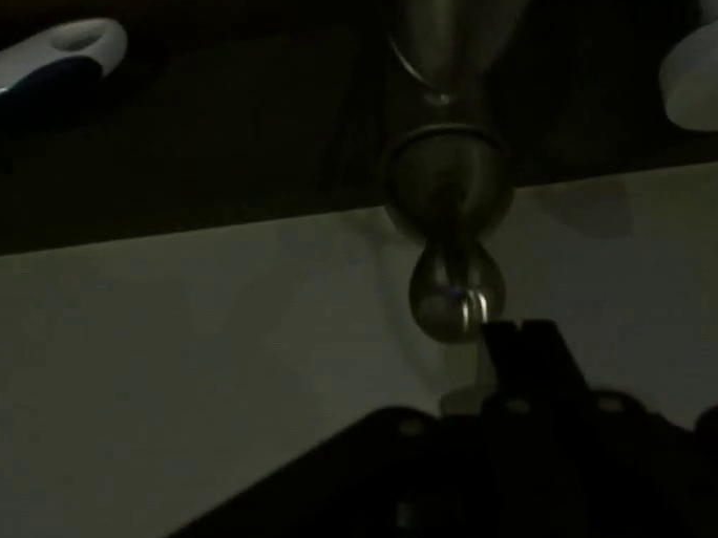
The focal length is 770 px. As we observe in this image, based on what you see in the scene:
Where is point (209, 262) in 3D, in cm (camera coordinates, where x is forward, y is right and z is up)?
(43.7, -8.4, 0.3)

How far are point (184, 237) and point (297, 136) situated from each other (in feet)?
0.285

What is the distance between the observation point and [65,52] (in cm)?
39.1

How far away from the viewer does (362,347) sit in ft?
1.314

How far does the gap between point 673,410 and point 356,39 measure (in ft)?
0.857

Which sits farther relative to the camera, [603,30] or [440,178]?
[603,30]

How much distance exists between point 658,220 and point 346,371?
0.179 meters

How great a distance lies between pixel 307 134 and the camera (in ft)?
1.431

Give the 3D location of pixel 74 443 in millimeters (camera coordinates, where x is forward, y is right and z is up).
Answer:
(411, -151, -93)

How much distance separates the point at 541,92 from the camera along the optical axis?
0.415 meters

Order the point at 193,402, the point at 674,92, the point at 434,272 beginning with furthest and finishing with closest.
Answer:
the point at 193,402, the point at 674,92, the point at 434,272

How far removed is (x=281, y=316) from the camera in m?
0.416

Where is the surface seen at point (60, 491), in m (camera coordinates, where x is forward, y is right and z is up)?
(0.402, -0.155, -0.116)

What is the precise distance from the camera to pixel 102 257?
452 mm

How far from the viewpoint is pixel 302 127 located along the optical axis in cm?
43.7

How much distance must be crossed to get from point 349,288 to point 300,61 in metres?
0.135

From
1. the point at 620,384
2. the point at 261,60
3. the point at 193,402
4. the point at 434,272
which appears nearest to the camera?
the point at 434,272

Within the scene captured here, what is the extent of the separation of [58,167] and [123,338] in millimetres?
110

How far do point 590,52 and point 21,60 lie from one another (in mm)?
290

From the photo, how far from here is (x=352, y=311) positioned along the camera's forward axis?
409 mm

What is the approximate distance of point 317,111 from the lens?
0.437m

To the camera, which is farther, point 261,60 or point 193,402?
point 261,60

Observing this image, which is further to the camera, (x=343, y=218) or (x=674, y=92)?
(x=343, y=218)
